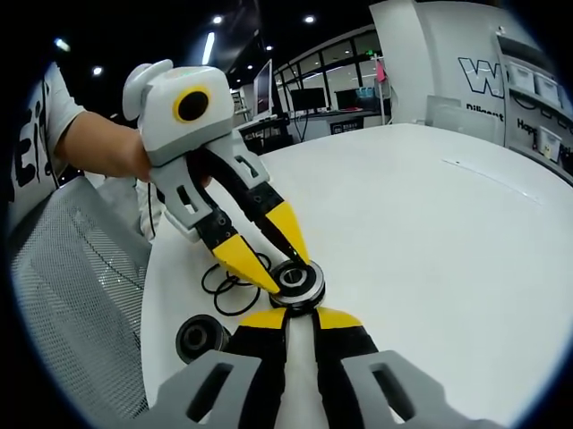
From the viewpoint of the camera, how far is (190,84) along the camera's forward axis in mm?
81

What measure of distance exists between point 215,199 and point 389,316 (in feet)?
1.115

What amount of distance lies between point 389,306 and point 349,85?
159.76 inches

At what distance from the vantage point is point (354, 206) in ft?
0.745

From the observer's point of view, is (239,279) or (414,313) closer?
(414,313)

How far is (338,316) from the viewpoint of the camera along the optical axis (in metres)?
0.092

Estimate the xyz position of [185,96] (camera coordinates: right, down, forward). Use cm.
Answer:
(-6.7, -7.6, 8.4)

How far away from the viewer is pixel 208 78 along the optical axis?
8.7 cm

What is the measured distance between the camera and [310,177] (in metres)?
0.336

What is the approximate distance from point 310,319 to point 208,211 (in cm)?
10.1

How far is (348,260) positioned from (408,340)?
3.37 inches

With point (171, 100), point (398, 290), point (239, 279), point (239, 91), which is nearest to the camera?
point (171, 100)

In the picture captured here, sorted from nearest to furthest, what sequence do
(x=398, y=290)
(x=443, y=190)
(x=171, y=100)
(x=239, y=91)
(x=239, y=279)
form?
(x=171, y=100) < (x=398, y=290) < (x=239, y=279) < (x=443, y=190) < (x=239, y=91)

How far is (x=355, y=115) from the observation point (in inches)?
71.81

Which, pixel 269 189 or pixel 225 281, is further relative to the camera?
pixel 225 281

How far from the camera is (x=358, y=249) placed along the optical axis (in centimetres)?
16.4

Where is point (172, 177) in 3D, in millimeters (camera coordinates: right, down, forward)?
(-88, -30, 114)

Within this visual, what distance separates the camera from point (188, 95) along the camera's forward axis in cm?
8.4

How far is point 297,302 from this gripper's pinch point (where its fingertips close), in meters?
0.014

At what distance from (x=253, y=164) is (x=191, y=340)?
13.8cm

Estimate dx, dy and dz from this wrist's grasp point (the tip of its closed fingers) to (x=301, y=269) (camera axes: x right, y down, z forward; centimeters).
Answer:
(0.1, -2.6, 0.6)

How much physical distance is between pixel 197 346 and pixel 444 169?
0.436 m

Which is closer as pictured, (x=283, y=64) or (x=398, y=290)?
(x=398, y=290)

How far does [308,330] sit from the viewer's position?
0.110 metres

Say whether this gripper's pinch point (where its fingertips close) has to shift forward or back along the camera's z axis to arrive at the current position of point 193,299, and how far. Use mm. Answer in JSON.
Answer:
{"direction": "forward", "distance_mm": 21}

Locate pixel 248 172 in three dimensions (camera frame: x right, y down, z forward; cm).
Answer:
(-3.6, -3.6, 14.1)

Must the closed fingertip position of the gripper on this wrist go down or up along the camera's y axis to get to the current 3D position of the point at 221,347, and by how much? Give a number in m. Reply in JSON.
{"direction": "down", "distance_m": 0.019}
